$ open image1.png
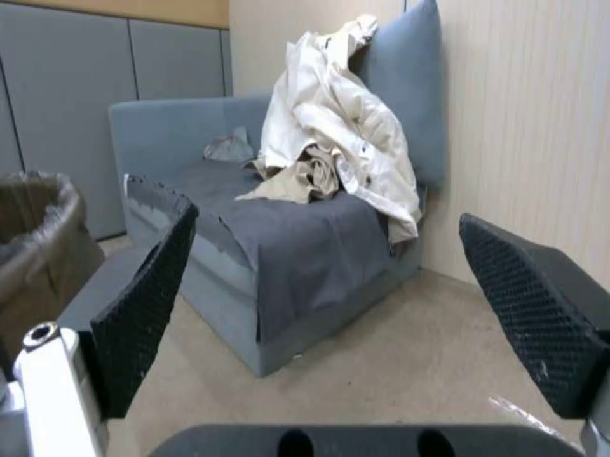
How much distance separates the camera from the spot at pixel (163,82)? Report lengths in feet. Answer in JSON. {"answer_ft": 5.6}
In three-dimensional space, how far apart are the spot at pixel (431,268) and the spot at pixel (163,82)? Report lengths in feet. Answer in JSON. {"answer_ft": 5.1}
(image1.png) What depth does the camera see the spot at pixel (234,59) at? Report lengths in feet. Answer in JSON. {"answer_ft": 6.3}
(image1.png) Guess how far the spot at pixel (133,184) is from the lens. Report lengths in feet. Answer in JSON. {"answer_ft": 4.3}
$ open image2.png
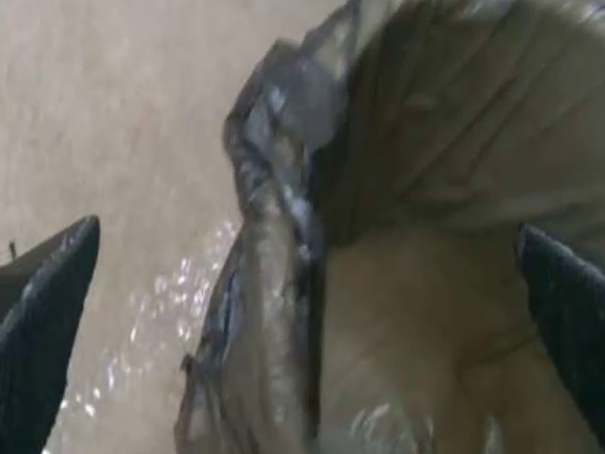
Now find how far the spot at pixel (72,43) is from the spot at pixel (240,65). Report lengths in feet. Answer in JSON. {"answer_ft": 0.5}
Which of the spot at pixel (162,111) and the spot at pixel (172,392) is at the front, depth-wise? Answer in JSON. {"answer": "spot at pixel (172,392)"}
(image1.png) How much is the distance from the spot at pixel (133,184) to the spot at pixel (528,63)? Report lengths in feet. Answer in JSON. {"answer_ft": 4.7}
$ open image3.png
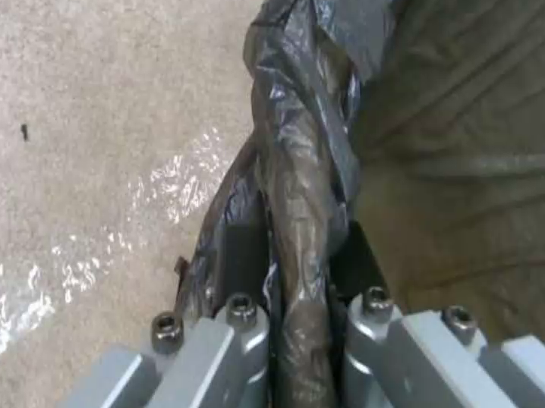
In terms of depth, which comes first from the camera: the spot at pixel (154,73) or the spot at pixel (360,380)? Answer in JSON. {"answer": "spot at pixel (360,380)"}
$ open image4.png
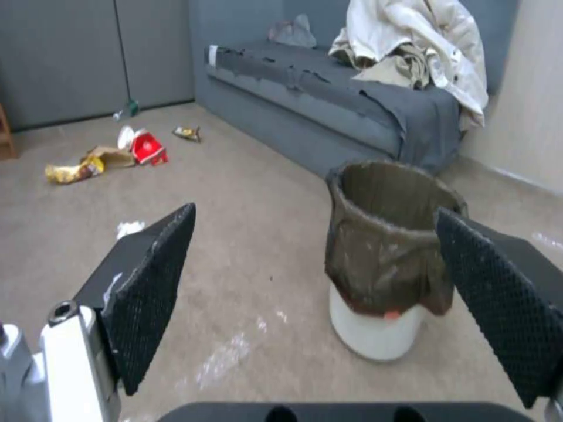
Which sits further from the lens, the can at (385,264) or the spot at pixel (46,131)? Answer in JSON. {"answer": "spot at pixel (46,131)"}
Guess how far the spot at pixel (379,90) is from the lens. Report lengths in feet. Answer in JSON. {"answer_ft": 3.2}
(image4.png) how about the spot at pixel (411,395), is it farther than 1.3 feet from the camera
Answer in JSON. {"answer": true}
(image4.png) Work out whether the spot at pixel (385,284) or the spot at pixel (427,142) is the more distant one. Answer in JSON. {"answer": "spot at pixel (427,142)"}
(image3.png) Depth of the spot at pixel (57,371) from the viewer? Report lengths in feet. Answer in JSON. {"answer_ft": 0.8}
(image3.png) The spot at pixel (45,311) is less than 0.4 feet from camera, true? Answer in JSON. {"answer": false}
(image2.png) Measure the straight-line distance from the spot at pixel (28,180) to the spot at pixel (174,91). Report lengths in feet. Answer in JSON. {"answer_ft": 0.4}
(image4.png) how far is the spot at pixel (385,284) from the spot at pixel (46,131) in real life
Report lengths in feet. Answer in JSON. {"answer_ft": 5.3}
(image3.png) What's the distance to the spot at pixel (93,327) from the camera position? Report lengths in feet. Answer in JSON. {"answer_ft": 0.8}
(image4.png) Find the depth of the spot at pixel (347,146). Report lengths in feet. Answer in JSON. {"answer_ft": 3.4}
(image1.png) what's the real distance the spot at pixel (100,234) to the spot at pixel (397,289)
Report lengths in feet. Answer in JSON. {"answer_ft": 5.1}
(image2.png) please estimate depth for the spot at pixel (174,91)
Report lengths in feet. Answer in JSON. {"answer_ft": 1.4}
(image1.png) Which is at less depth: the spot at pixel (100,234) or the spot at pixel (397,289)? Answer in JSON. {"answer": "spot at pixel (397,289)"}
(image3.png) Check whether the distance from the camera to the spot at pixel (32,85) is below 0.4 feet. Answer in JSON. {"answer": false}
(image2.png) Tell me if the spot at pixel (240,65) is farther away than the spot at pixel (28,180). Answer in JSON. {"answer": true}
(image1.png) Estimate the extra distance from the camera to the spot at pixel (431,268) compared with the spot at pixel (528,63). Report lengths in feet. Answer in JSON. {"answer_ft": 1.0}
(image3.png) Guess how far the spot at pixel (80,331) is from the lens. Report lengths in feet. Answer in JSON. {"answer_ft": 0.8}
